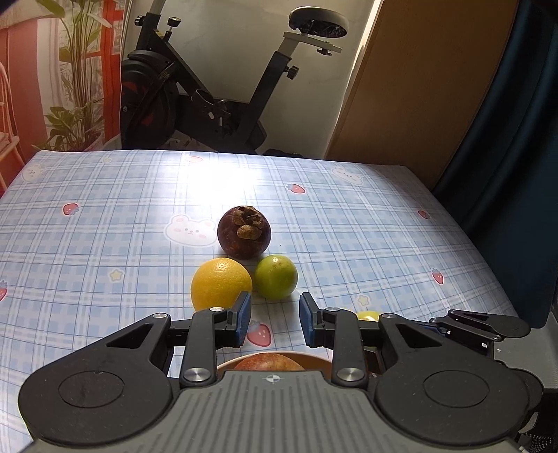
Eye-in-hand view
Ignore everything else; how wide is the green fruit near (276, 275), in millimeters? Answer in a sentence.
Edge to edge, the green fruit near (276, 275) spans 44 mm.
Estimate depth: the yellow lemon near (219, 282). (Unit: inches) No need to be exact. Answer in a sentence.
The distance between the lens and the yellow lemon near (219, 282) is 8 in.
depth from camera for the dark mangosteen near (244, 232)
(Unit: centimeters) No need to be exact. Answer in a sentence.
From the viewpoint of this photo, the dark mangosteen near (244, 232) is 26 cm away.
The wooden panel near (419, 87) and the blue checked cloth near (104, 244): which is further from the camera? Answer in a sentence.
In terms of distance to the camera, between the wooden panel near (419, 87) and the blue checked cloth near (104, 244) the larger belongs to the wooden panel.
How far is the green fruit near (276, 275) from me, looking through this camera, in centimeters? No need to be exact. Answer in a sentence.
The distance from the camera to the green fruit near (276, 275) is 25 cm.
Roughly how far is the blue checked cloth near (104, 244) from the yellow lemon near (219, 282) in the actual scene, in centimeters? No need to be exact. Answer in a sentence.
The distance separating the blue checked cloth near (104, 244) and the yellow lemon near (219, 282) is roughly 17 cm.
